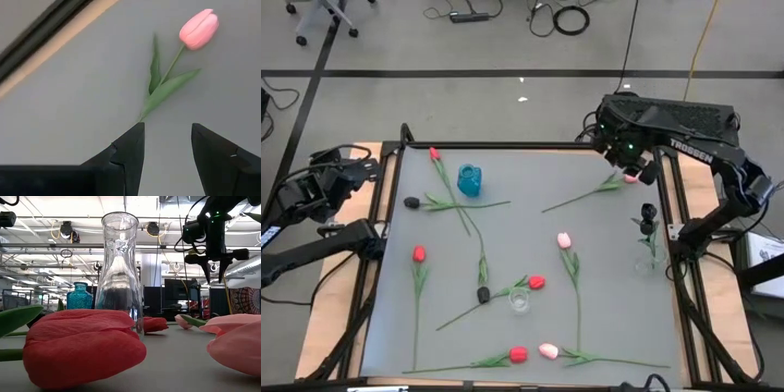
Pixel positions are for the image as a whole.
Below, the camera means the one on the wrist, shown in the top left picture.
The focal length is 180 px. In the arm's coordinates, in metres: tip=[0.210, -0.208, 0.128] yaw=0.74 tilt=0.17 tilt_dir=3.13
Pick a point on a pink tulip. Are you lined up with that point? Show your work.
Pink tulip: at (199, 28)
Spot straight below the gripper: (173, 90)
Gap right in the image ≈ 0.027 m
Gap up in the image ≈ 0.073 m
Image right, in the arm's axes = (cos(yaw), sin(yaw)) = (cos(0.74), sin(0.74)) = (0.738, 0.674)
Image up, in the arm's axes = (-sin(yaw), cos(yaw)) = (-0.674, 0.738)
Move = gap right · image right + gap up · image up = 0.027 · (0.738, 0.674) + 0.073 · (-0.674, 0.738) = (-0.029, 0.072) m
Goal = tip + move = (0.210, -0.208) + (-0.029, 0.072) = (0.181, -0.136) m
Length of the move = √((-0.029)² + 0.072²) = 0.078 m
Lined up (within 0.02 m)? 0.078 ≥ 0.02, so no
